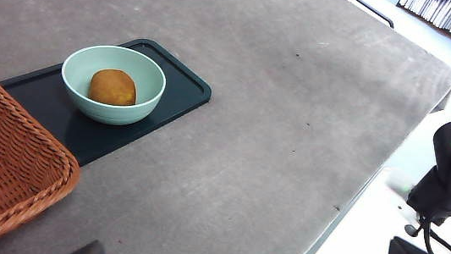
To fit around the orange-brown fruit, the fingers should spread 5.4 cm.
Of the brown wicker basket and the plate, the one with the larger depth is the plate.
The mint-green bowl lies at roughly 46.5 cm from the camera.
